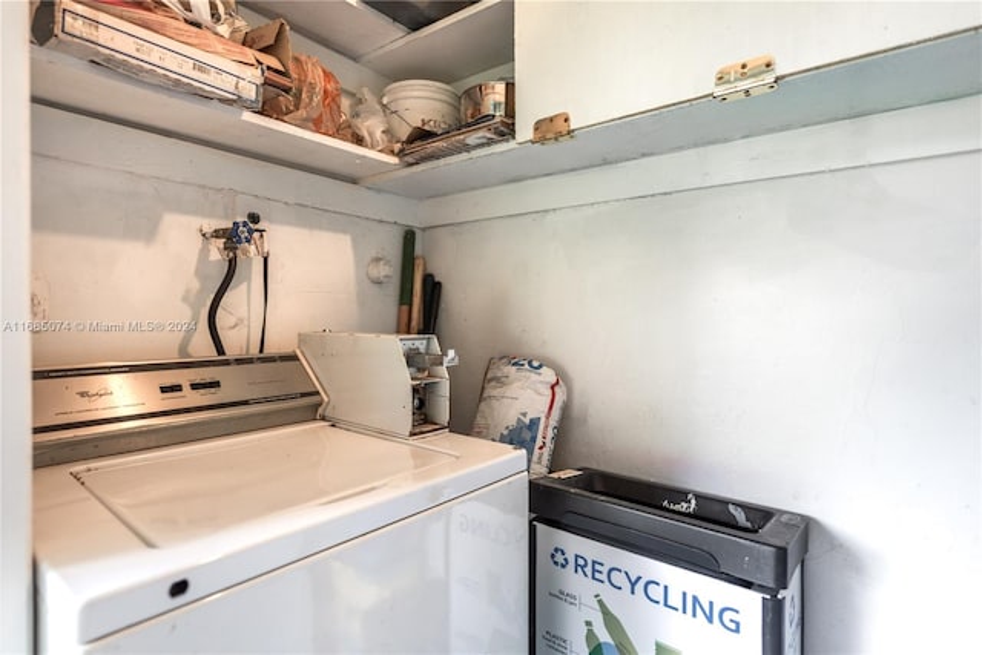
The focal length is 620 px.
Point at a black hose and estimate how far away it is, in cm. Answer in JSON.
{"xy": [218, 302], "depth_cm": 197.0}
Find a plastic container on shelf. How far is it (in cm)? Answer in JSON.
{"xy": [421, 108], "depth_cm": 220.1}
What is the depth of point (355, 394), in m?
1.861
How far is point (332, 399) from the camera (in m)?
1.955
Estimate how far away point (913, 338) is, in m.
1.616
